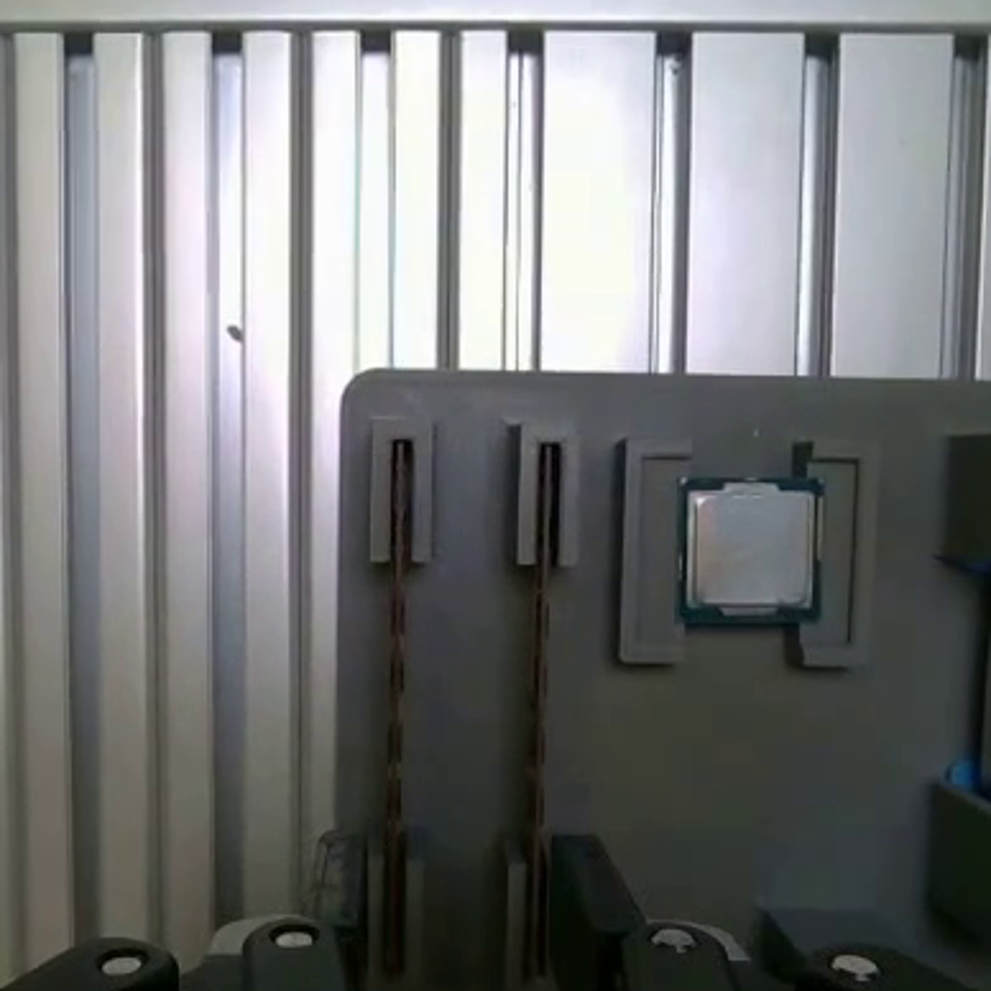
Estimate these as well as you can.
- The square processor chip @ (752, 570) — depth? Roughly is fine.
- 26 cm from the camera.
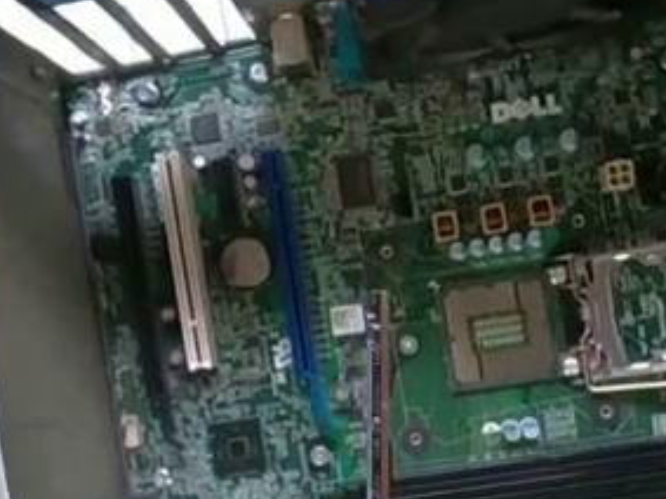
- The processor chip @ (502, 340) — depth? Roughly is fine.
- 37 cm from the camera.
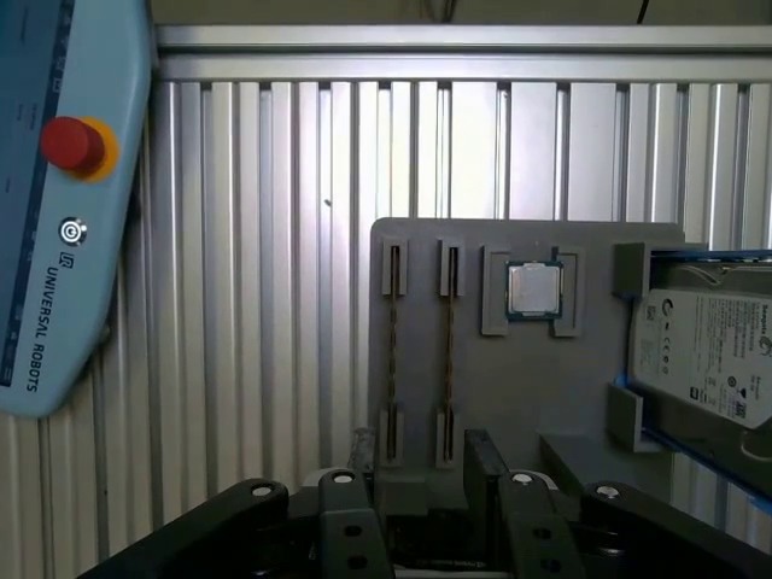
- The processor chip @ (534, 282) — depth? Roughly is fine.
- 30 cm from the camera.
